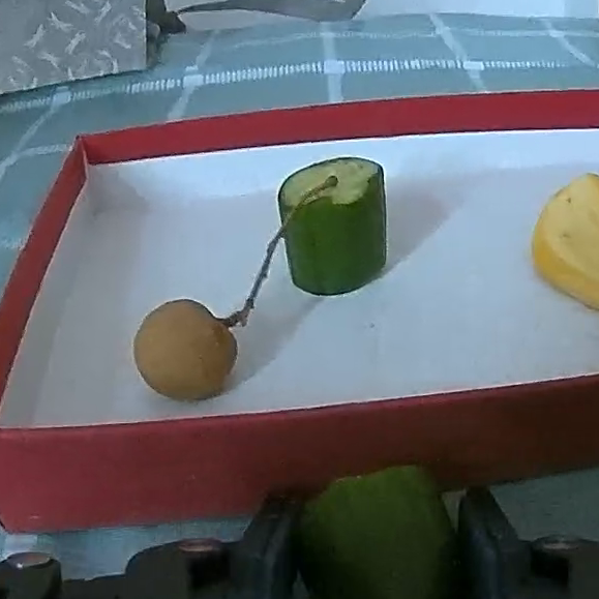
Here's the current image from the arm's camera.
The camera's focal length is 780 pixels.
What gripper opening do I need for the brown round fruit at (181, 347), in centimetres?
~2.7 cm
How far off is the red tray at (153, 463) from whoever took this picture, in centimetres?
~16.1 cm
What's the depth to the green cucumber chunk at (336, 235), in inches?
~9.3 in
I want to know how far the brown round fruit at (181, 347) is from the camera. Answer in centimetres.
~19.9 cm
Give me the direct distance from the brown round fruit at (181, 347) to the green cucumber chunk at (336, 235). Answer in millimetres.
~64 mm
